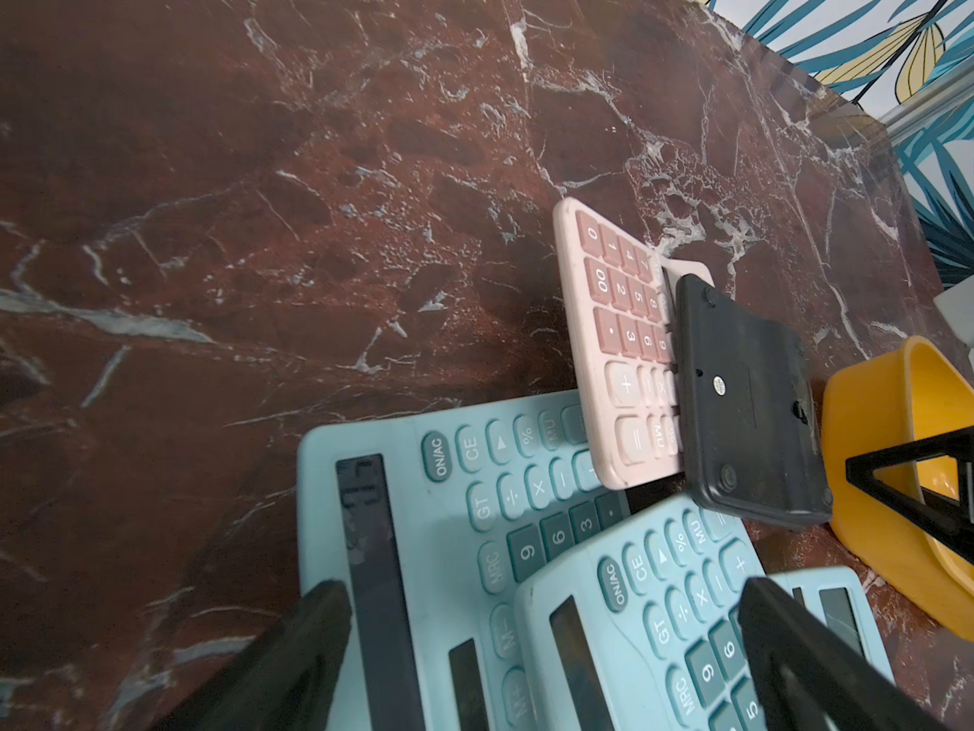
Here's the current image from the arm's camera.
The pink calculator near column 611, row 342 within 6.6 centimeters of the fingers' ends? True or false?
False

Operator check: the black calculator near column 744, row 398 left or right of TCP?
Right

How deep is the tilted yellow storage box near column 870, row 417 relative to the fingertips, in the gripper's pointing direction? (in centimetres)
~17.4 centimeters

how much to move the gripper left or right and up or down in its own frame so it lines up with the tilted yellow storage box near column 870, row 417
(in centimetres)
22.7 centimeters right, then 7.0 centimeters down

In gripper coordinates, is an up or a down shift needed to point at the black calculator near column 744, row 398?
Down

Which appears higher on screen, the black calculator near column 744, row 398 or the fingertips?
The black calculator near column 744, row 398

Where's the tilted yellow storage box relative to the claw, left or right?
Right

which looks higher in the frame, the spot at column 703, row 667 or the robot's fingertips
The robot's fingertips

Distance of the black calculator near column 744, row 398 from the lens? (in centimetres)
~22.0 centimeters

